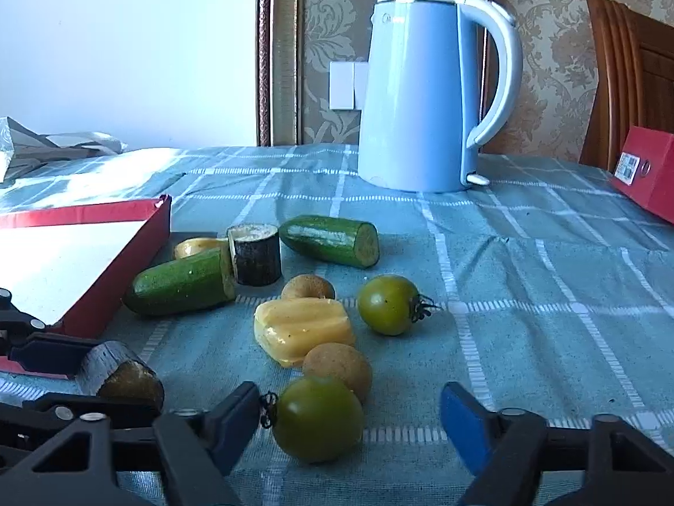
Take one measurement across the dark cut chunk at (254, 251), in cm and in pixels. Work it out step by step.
Actual size ≈ 4.5 cm
Edges: (250, 223), (260, 286)
Size in pixels = sqrt((260 - 250)^2 + (286 - 223)^2) = 64 px
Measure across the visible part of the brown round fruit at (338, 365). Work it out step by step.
Actual size ≈ 3.0 cm
Edges: (310, 352), (372, 381)
Size in pixels = sqrt((372 - 310)^2 + (381 - 352)^2) = 68 px
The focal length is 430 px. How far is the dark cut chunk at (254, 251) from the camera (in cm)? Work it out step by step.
Depth = focal length * actual size / size in pixels = 430 * 4.5 / 64 = 30.2 cm
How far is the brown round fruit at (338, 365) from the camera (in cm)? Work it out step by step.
Depth = focal length * actual size / size in pixels = 430 * 3.0 / 68 = 19.0 cm
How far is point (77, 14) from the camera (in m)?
0.681
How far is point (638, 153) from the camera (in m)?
0.452
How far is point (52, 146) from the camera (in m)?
0.652
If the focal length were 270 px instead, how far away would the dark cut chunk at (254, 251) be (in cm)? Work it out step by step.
Depth = focal length * actual size / size in pixels = 270 * 4.5 / 64 = 19.0 cm
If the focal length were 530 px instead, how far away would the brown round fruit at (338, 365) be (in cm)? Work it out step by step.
Depth = focal length * actual size / size in pixels = 530 * 3.0 / 68 = 23.4 cm
